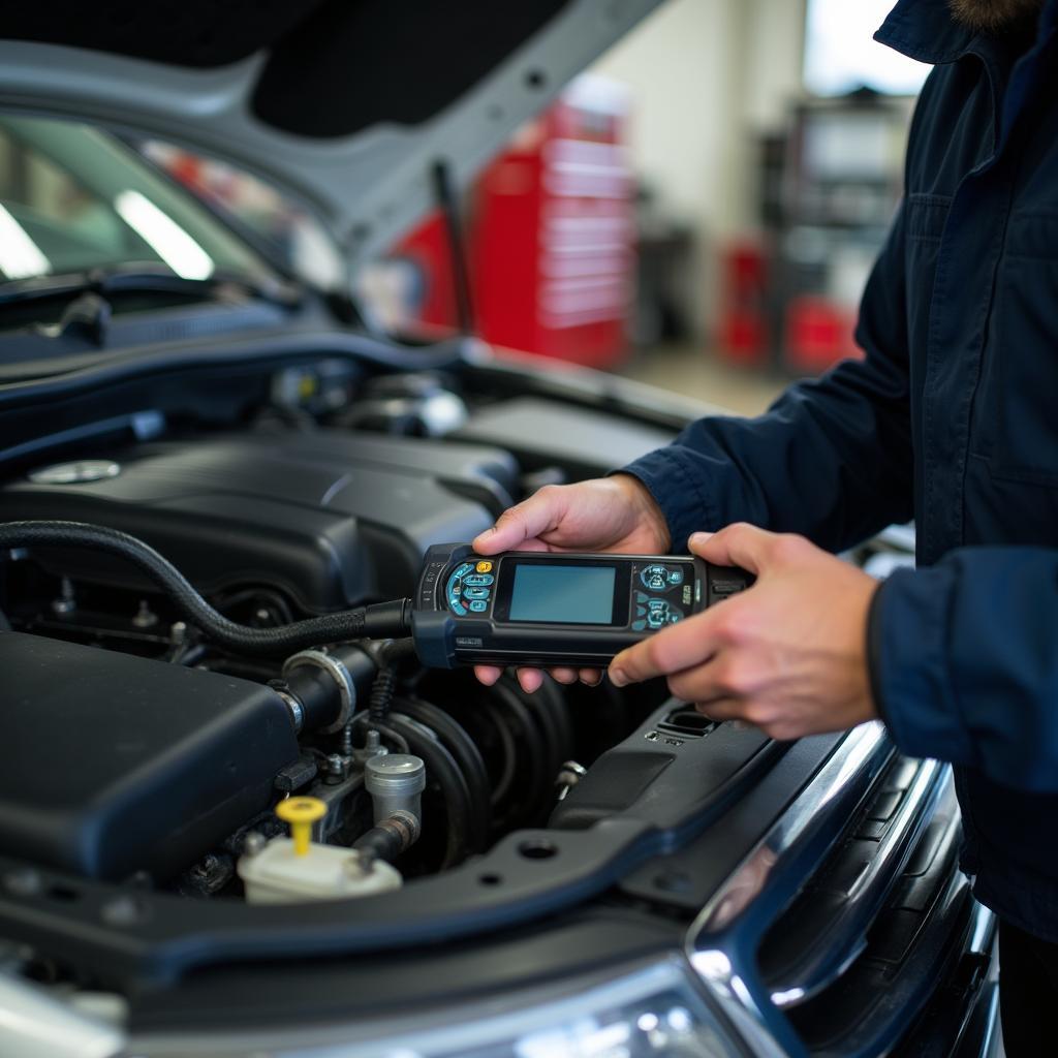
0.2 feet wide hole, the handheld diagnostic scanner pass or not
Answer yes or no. no
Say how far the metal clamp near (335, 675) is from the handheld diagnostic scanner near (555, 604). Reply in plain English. The Euclidean distance from the metal clamp near (335, 675) to the handheld diagnostic scanner near (555, 604) measures 0.6 feet.
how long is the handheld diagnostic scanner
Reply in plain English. The object referred to as the handheld diagnostic scanner is roughly 0.8 feet long.
